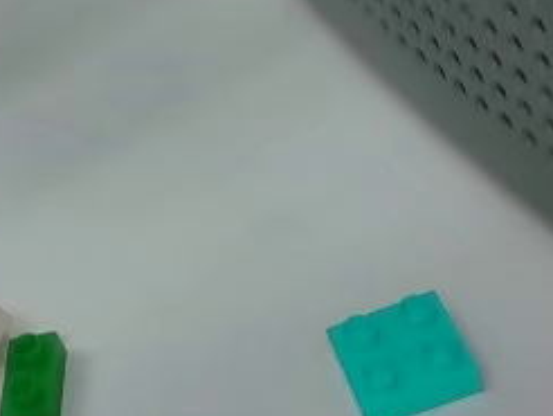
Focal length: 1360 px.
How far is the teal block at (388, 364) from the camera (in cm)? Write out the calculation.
Actual span ≈ 3.1 cm
Edge pixels: (349, 379), (461, 338)
Apparent span = √((461 − 349)² + (379 − 338)²) = 119 px
Depth = focal length × actual span / apparent span = 1360 × 3.1 / 119 = 35.4 cm
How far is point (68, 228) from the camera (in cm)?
46.4
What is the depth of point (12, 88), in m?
0.539
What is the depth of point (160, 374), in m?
0.401
